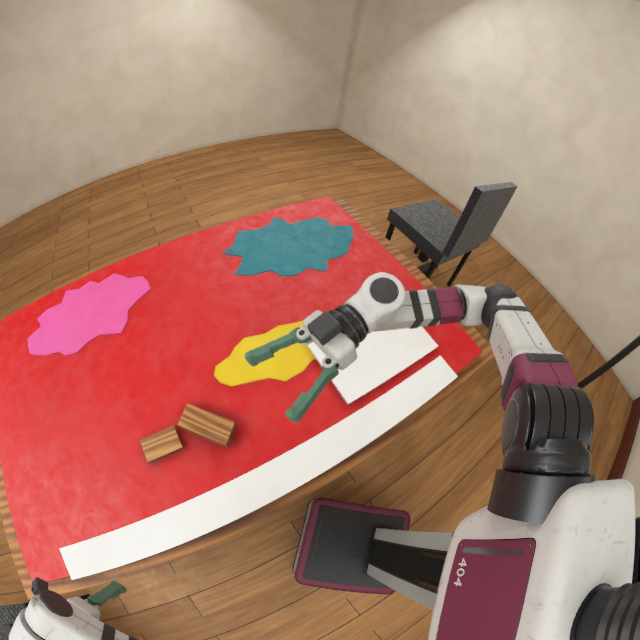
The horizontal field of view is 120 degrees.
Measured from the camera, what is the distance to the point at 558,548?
0.138m

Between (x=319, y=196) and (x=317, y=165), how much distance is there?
72.0 centimetres

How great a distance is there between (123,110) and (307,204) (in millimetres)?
2959

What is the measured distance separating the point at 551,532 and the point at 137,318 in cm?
103.8

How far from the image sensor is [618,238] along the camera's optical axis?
1.618 meters

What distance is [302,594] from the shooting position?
97.7cm

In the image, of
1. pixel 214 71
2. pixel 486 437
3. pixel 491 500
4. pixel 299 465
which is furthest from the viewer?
pixel 214 71

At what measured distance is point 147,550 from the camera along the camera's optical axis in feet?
1.560

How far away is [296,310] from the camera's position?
3.056ft

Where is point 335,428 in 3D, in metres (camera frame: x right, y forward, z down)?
(0.039, 0.729, 0.272)

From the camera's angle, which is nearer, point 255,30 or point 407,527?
point 407,527

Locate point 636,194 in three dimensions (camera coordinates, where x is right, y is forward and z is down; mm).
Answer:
(2527, 1320, -1002)

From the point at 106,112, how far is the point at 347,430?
3791 mm

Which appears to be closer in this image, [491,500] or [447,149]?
[491,500]

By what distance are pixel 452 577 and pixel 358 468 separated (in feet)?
4.027

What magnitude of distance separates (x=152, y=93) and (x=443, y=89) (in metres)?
3.191

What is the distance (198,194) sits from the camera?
2587 mm

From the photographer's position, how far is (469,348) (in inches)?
36.60

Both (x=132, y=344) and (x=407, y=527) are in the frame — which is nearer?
(x=132, y=344)

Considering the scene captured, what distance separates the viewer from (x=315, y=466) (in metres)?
0.666

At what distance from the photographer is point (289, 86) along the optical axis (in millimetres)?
3188

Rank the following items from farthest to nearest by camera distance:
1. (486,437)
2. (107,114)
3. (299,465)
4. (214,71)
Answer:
(214,71), (107,114), (486,437), (299,465)

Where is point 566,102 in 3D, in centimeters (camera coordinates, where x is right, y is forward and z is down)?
(207.7, 147.9, -183.3)
